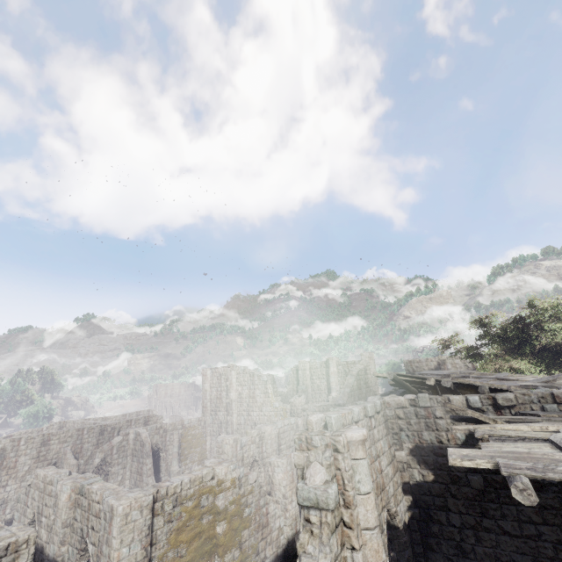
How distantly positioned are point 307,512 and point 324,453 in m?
1.17

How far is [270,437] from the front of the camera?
957 inches

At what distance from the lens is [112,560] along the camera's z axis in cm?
989

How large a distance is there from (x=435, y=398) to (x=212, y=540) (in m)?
12.0

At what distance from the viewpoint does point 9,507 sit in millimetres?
23406

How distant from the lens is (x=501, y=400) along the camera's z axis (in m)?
9.58

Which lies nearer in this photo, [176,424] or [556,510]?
[556,510]

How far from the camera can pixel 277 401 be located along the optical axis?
110 feet

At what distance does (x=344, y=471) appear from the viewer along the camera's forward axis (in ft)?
20.8

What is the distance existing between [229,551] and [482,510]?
1118 cm

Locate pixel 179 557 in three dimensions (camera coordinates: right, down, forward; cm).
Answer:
(-424, 1156, 1176)

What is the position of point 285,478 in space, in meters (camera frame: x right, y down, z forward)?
(0.30, 12.32, 17.56)

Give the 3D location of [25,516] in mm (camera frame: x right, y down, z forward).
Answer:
(-14618, 13464, 16047)

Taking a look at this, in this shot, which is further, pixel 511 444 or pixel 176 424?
pixel 176 424

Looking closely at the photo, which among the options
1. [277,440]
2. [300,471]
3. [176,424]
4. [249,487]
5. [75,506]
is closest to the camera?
[300,471]

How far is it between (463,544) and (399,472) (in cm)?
260

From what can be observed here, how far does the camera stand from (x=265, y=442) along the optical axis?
79.6 feet

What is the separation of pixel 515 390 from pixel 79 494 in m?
18.8

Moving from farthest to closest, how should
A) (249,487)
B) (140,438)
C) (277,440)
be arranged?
1. (140,438)
2. (277,440)
3. (249,487)

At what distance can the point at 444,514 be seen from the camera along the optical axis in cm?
977

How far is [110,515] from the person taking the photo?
10547 mm

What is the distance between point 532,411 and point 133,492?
14835 millimetres

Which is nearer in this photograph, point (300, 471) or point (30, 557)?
point (300, 471)
